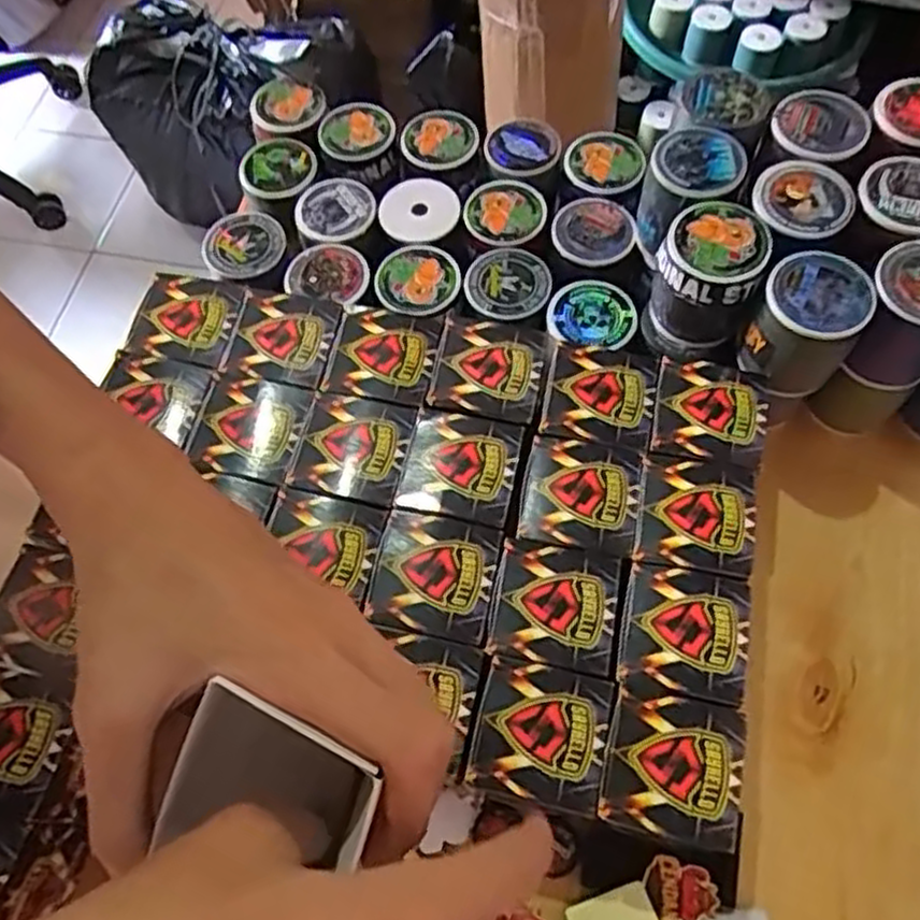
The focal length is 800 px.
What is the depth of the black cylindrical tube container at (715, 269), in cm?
45.7
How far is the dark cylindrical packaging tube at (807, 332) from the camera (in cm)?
44.0
